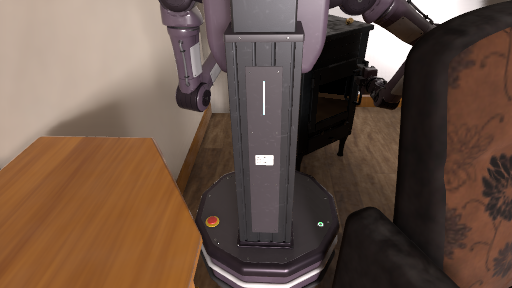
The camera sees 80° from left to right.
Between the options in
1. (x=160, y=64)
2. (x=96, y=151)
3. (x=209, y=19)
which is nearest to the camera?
(x=96, y=151)

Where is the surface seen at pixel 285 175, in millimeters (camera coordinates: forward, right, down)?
(810, 78, 83)

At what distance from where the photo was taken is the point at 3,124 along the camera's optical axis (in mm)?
537

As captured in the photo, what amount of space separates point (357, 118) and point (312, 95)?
922 mm

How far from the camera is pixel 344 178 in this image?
1.63 m

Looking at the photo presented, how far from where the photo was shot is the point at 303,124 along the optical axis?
4.713ft

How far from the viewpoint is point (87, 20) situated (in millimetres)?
773

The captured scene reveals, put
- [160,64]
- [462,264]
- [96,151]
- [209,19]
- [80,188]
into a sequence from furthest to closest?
[160,64]
[209,19]
[462,264]
[96,151]
[80,188]

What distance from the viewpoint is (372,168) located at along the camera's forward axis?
169.1 cm

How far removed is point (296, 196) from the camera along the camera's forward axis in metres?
1.16

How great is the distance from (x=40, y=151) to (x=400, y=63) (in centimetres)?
214.9

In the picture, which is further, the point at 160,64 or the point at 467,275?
the point at 160,64

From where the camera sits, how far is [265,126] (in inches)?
28.54

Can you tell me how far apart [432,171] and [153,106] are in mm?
993

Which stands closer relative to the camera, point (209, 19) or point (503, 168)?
point (503, 168)

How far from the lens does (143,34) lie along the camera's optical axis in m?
1.10

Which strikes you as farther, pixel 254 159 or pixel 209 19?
pixel 254 159

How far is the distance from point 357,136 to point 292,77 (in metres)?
1.42

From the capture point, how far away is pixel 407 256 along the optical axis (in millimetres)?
601

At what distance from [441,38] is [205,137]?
5.338 ft

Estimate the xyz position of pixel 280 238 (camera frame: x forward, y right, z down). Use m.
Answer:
(0.955, 0.077, 0.295)

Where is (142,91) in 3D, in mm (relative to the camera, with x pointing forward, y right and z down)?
(1099, -408, -189)

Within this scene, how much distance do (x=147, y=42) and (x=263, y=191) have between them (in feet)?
2.38
